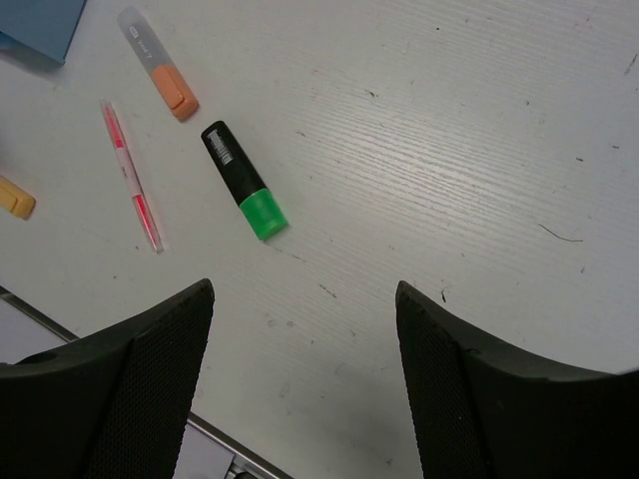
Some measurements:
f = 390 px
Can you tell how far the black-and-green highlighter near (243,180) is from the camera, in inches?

12.0 in.

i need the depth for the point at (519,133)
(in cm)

26.7 cm.

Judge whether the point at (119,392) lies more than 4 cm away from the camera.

Yes.

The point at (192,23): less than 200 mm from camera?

No.

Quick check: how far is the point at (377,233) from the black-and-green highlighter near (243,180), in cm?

11.2 cm.

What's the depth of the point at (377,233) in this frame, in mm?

289 mm.

